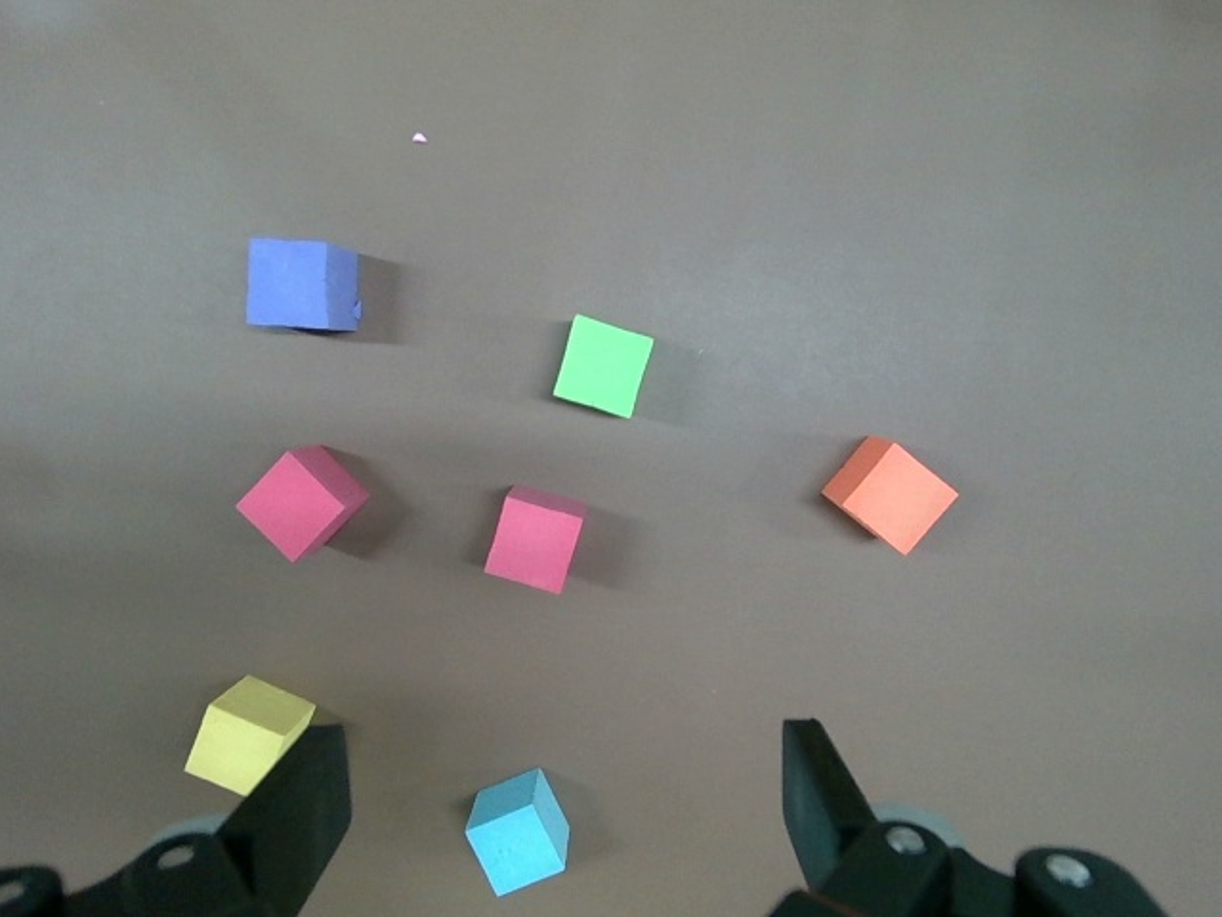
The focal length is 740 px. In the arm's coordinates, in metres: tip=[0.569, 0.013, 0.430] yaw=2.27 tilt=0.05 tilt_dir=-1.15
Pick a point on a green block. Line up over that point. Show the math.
Green block: at (604, 363)
Spot straight below the gripper: (623, 480)
Offset right in the picture ≈ -0.011 m
Offset up in the picture ≈ 0.091 m
Picture right, in the arm's axes = (cos(yaw), sin(yaw)) = (cos(2.27), sin(2.27)) = (-0.644, 0.765)
Picture up, in the arm's axes = (-sin(yaw), cos(yaw)) = (-0.765, -0.644)
Move = offset right * picture right + offset up * picture up = -0.011 * (-0.644, 0.765) + 0.091 * (-0.765, -0.644) = (-0.063, -0.067) m
New position = tip + move = (0.569, 0.013) + (-0.063, -0.067) = (0.506, -0.054) m
Length of the move = sqrt((-0.063)^2 + (-0.067)^2) = 0.092 m
Lined up before moving (within 0.02 m)? 0.092 >= 0.02, so no
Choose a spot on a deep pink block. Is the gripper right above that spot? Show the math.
Deep pink block: at (302, 501)
Spot straight below the gripper: (623, 480)
Offset right in the picture ≈ -0.235 m
Offset up in the picture ≈ -0.005 m
Picture right, in the arm's axes = (cos(yaw), sin(yaw)) = (cos(2.27), sin(2.27)) = (-0.644, 0.765)
Picture up, in the arm's axes = (-sin(yaw), cos(yaw)) = (-0.765, -0.644)
Move = offset right * picture right + offset up * picture up = -0.235 * (-0.644, 0.765) + (-0.005) * (-0.765, -0.644) = (0.155, -0.177) m
New position = tip + move = (0.569, 0.013) + (0.155, -0.177) = (0.724, -0.164) m
Length of the move = sqrt(0.155^2 + (-0.177)^2) = 0.235 m
Lined up (within 0.02 m)? 0.235 >= 0.02, so no
